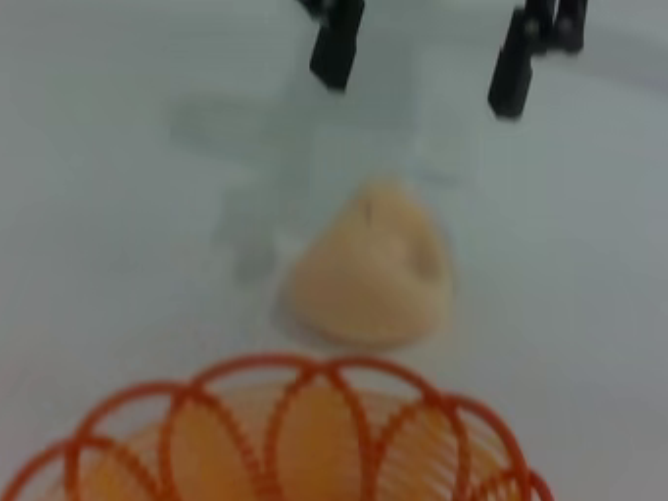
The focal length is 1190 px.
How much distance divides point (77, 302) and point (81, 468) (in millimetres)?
135

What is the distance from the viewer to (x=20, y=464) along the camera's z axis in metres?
0.36

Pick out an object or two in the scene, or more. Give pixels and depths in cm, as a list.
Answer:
- pastry (373, 271): 40.9 cm

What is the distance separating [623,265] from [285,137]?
0.16 m

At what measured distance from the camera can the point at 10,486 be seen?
28.6cm

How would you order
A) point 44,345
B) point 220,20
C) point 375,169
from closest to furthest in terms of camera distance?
point 44,345 → point 375,169 → point 220,20

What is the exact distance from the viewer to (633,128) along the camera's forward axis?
56.4 centimetres

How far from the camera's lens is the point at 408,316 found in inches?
16.39

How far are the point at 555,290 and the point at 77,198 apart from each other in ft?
0.64

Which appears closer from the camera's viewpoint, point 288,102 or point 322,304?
point 322,304

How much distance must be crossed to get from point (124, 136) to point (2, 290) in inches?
4.73

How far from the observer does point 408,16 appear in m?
0.66

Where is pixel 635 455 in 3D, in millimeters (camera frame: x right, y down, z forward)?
(94, 64, 385)

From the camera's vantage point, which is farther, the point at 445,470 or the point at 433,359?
the point at 433,359

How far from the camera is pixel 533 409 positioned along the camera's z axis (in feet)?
1.31

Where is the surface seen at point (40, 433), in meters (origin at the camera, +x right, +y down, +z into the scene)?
(-0.092, 0.057, 0.375)

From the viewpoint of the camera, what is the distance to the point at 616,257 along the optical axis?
474 millimetres

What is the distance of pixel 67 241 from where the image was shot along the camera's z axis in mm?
461
